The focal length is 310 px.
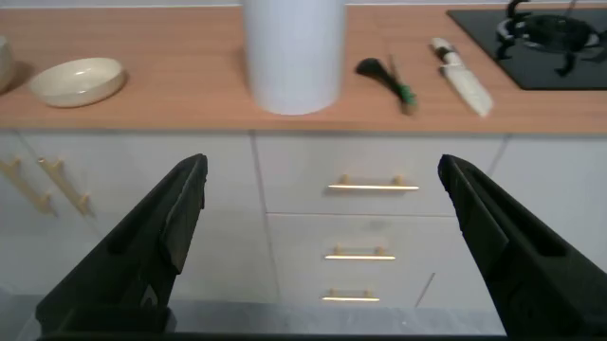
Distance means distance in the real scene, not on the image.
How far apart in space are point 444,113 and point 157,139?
450 millimetres

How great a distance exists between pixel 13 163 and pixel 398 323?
3.402ft

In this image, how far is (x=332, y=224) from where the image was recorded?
2.110 ft

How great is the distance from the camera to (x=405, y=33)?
67.0cm

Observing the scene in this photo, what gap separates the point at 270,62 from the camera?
401mm

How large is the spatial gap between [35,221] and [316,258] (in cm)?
67.2

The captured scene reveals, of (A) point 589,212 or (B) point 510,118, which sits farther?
(A) point 589,212

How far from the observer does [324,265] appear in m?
0.762

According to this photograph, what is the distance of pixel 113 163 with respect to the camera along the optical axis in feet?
1.798

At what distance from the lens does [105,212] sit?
26.31 inches

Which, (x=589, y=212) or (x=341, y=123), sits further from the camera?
(x=589, y=212)

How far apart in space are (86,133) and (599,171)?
33.38 inches

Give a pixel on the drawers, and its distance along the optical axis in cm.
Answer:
(369, 185), 55.2 cm

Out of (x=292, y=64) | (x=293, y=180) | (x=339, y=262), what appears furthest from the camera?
(x=339, y=262)

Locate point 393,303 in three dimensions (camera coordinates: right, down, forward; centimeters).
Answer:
(26.3, 38.9, 90.3)

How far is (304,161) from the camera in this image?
1.696ft

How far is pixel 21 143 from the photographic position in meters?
0.527

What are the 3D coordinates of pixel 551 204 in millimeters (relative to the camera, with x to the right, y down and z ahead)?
(462, 61, 569)
